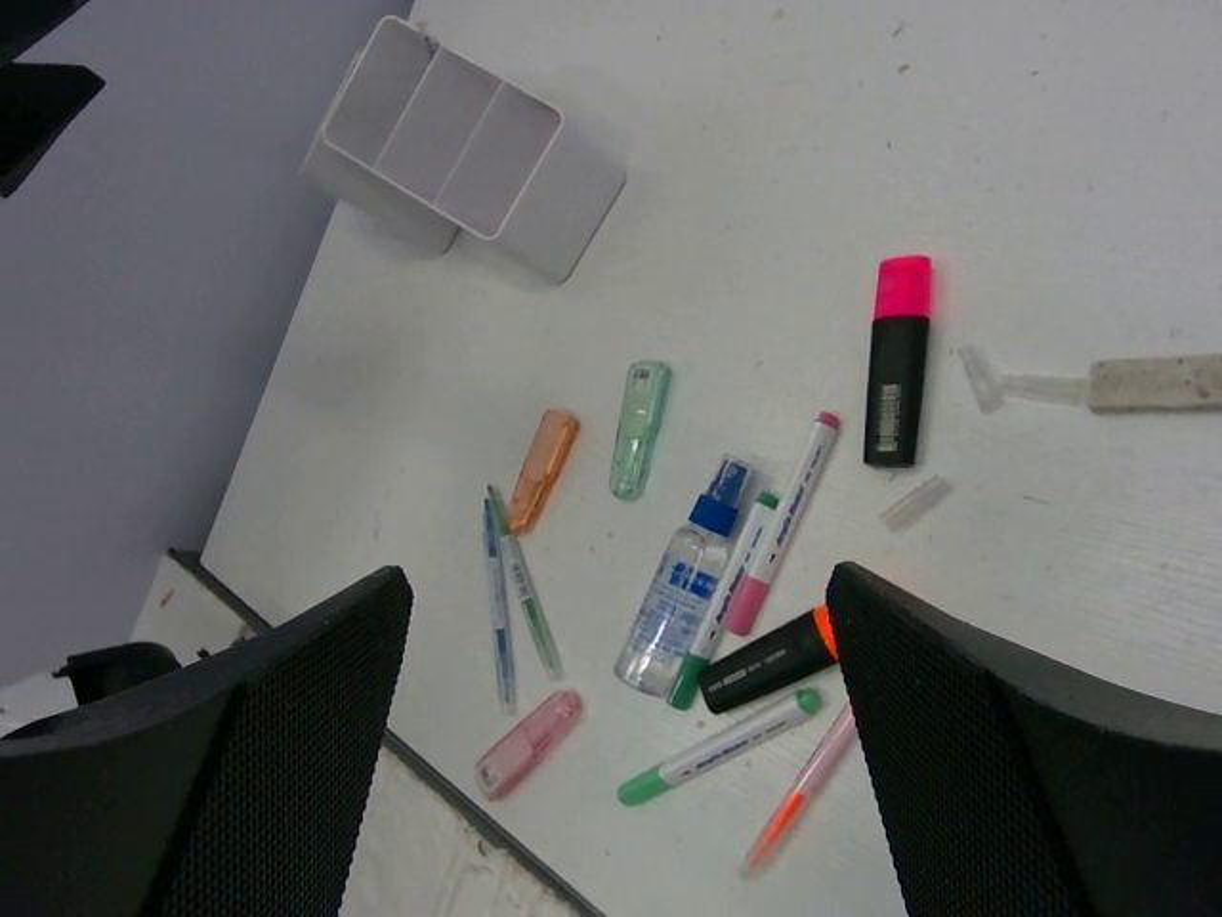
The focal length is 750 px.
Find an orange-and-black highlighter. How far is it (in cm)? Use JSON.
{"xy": [764, 663], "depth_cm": 36.1}
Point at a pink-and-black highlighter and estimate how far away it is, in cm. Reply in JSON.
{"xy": [898, 363], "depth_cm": 35.7}
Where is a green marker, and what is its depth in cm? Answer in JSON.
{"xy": [722, 746], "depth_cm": 36.9}
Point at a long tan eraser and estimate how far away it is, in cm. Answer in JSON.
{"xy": [1156, 383], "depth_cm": 29.6}
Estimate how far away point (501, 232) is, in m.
0.475
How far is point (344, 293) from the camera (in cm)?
71.0
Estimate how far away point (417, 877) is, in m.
0.469
